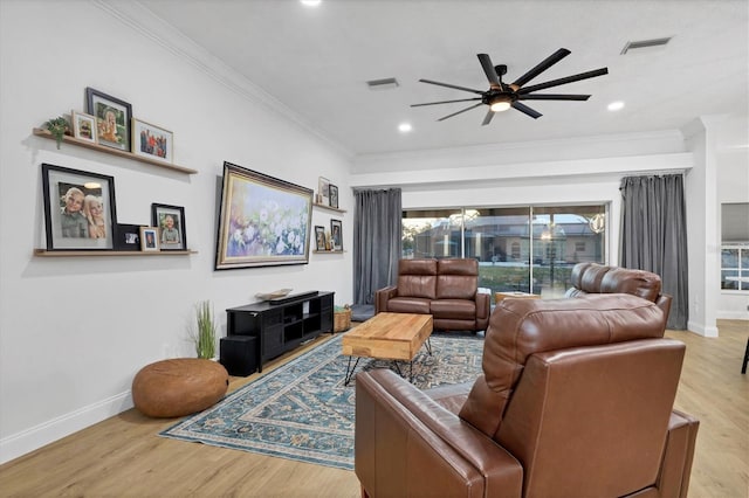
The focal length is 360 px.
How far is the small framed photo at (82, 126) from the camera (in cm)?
220.9
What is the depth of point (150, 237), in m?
2.624
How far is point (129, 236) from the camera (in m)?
2.506
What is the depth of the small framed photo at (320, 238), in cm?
535.2
